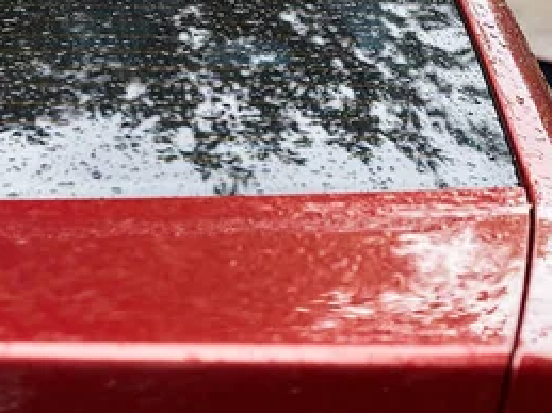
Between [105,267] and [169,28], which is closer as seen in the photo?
[105,267]

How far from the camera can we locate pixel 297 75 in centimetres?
205

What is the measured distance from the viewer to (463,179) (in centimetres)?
187

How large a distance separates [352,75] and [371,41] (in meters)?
0.11

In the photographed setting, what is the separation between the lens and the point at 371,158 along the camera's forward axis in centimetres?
189

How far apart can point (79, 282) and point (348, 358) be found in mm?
286

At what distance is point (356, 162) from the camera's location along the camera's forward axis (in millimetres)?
1875

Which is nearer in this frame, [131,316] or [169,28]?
[131,316]

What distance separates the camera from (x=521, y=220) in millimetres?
1769

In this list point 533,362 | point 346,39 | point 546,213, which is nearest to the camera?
point 533,362

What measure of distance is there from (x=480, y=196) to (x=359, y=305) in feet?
1.08

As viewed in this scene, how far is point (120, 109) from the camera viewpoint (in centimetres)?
196

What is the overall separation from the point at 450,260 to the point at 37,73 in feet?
2.12

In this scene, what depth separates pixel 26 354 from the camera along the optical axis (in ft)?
4.75

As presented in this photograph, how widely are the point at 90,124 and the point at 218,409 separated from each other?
1.91ft

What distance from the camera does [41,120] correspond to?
76.2 inches

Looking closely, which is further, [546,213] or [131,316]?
[546,213]

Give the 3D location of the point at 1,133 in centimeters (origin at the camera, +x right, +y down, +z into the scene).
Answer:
(-33, -9, 191)

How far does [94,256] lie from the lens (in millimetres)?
1630

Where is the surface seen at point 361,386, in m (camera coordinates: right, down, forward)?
(0.08, 0.16, 1.46)

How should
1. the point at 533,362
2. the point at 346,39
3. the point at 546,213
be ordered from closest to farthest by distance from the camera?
the point at 533,362 < the point at 546,213 < the point at 346,39

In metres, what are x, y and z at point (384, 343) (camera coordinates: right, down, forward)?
(0.10, 0.13, 1.48)

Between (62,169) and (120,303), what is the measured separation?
36 cm
